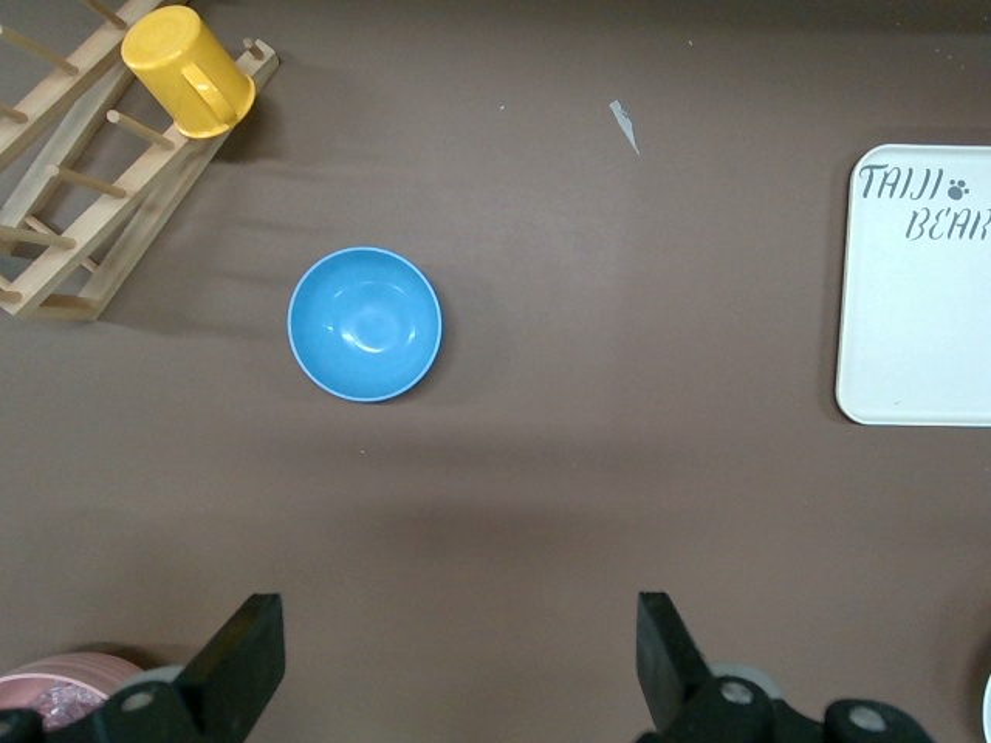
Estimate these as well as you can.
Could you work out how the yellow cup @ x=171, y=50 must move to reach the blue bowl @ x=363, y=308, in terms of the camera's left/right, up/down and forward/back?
11 centimetres right, 18 centimetres down and 12 centimetres forward
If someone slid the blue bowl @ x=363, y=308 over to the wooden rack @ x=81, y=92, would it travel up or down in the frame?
up
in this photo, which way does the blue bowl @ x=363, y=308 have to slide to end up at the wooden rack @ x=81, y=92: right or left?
left
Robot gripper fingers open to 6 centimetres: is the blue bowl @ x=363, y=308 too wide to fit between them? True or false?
true
